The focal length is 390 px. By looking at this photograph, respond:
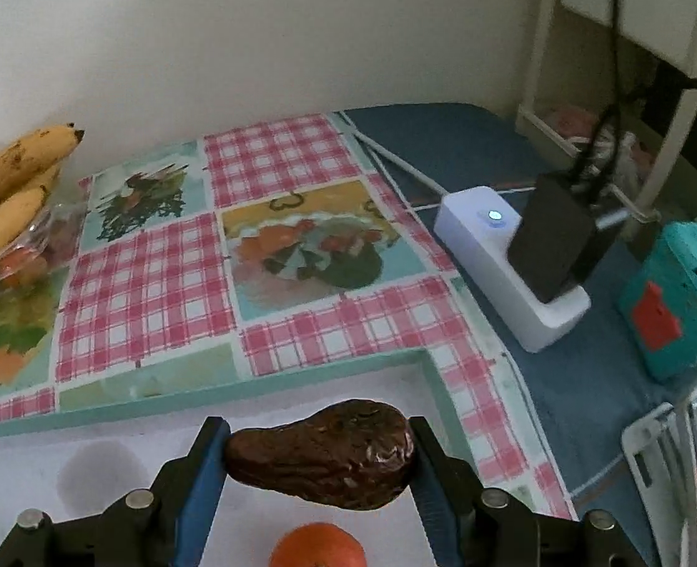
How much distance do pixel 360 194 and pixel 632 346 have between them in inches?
9.07

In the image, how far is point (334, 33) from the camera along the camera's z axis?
1.055 feet

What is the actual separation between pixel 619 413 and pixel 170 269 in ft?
0.992

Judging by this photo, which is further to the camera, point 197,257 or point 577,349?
point 197,257

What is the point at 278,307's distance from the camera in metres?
0.210

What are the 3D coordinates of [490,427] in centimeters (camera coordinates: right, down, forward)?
(7.4, 7.2, 17.7)

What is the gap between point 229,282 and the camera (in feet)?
0.732

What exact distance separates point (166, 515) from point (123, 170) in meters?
0.356

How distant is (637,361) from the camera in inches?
8.04

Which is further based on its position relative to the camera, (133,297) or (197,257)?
(197,257)

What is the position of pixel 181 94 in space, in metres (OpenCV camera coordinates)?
(-0.154, -0.187, 0.313)

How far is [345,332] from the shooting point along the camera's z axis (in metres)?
0.202

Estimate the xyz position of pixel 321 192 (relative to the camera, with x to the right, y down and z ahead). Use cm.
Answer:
(-2.0, -7.1, 29.2)

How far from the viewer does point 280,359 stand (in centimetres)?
19.3

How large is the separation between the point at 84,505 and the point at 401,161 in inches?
12.76

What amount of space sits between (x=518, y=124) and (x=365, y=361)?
16.04 inches

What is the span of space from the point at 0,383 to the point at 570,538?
1.004 ft

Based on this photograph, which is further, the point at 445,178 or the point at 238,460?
the point at 445,178

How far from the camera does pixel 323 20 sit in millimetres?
310

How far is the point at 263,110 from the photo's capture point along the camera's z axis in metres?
0.355

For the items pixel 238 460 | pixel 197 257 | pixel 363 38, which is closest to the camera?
pixel 238 460

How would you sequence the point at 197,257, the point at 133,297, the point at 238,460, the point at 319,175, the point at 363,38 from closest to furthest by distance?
the point at 238,460 < the point at 133,297 < the point at 197,257 < the point at 319,175 < the point at 363,38

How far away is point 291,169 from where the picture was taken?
1.016 ft
